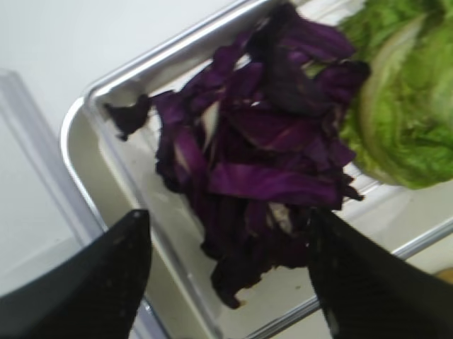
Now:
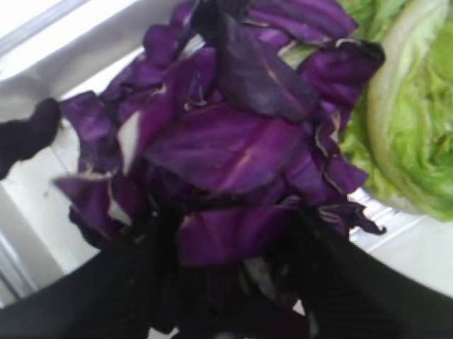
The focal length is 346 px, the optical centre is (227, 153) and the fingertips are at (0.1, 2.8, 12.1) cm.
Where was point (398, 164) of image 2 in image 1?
[379, 145]
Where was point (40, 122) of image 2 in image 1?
[139, 110]
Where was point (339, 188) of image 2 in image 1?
[336, 161]
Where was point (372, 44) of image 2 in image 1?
[364, 63]
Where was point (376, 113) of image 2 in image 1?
[365, 108]
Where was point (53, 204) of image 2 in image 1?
[139, 167]
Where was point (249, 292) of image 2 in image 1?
[273, 227]
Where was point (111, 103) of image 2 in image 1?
[186, 99]
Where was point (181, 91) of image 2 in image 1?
[234, 91]
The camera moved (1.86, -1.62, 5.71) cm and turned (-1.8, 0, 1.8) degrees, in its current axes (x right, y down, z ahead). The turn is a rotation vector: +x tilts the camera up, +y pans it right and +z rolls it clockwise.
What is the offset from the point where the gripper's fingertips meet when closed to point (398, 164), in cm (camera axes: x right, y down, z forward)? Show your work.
In image 1: (379, 145)
Lens distortion: small
Without the rotation = (379, 145) rotated by (1.8, 0, -1.8) degrees = (379, 129)
Parallax in y = 129 − 164 = -35 px
Pixels from centre = 129 − 153 = -24 px
Depth = (focal length × move down − pixels from centre × move ahead) / parallax = (346 × (-1.62) − (-24) × 5.71) / (-35) = (-560.52 − (-137.04)) / (-35) = -423.48 / (-35) = 12.1 cm
Right of the camera = (x − centre x) × depth / focal length = (398 − 227) × 12.1 / 346 = 6.0 cm
Down from the camera = (y − centre y) × depth / focal length = (164 − 153) × 12.1 / 346 = 0.4 cm
From the fingertips = (right, down, depth) − fingertips = (6.0, 0.4, 12.1) − (0.1, 2.8, 12.1) = (5.9, -2.4, 0.0) cm
Between the fingers? no
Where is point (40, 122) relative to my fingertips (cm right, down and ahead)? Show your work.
In image 1: (139, 110)
Lens distortion: small
Without the rotation = (139, 110) rotated by (1.8, 0, -1.8) degrees = (137, 102)
Parallax in x = 137 − 40 = 97 px
Pixels from centre = 137 − 227 = -90 px
Depth = (focal length × move right − pixels from centre × move ahead) / parallax = (346 × 1.86 − (-90) × 5.71) / 97 = (643.56 − (-513.9)) / 97 = 1157.46 / 97 = 11.9 cm
Right of the camera = (x − centre x) × depth / focal length = (40 − 227) × 11.9 / 346 = -6.4 cm
Down from the camera = (y − centre y) × depth / focal length = (122 − 153) × 11.9 / 346 = -1.1 cm
From the fingertips = (right, down, depth) − fingertips = (-6.4, -1.1, 11.9) − (0.1, 2.8, 12.1) = (-6.5, -3.9, -0.2) cm
Between the fingers? no
